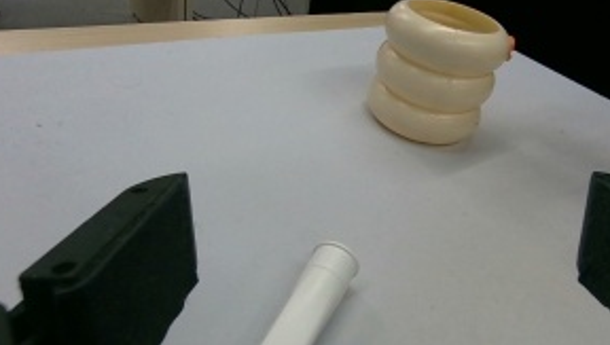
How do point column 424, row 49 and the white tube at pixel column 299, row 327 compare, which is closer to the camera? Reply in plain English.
That would be the white tube at pixel column 299, row 327.

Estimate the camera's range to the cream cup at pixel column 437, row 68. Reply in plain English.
Close to 34.6 centimeters.

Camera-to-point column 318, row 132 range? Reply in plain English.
The depth is 37.9 centimeters.

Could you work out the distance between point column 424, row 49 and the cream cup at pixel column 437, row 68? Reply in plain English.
Looks like 1.8 centimeters.

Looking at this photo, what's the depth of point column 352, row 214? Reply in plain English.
The camera is 30.4 centimeters from point column 352, row 214.

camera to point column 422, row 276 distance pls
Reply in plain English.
Approximately 27.0 centimeters.

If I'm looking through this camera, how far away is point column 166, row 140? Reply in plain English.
Point column 166, row 140 sits about 33.7 centimeters away.

